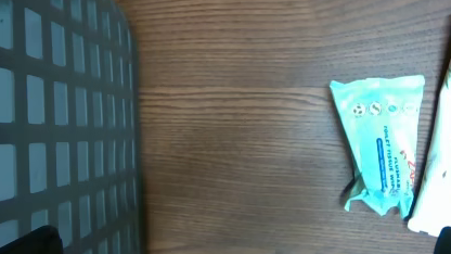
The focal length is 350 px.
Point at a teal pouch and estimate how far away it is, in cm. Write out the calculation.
Pixel: (376, 102)
Opposite edges: (376, 78), (385, 213)
Size in the image = sqrt((385 - 376)^2 + (213 - 78)^2) = 135 px
Actual size ≈ 12.2 cm
Distance = focal length * actual size / size in the image = 350 * 12.2 / 135 = 31.6 cm
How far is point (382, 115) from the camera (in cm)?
31.2
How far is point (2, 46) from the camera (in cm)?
16.5
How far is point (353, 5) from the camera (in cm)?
34.9
